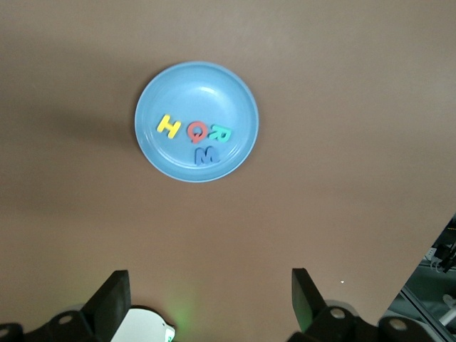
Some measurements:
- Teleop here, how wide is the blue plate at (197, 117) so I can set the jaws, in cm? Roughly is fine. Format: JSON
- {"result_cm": 19}
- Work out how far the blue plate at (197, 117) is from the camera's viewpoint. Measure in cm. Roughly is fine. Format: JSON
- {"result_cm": 46}
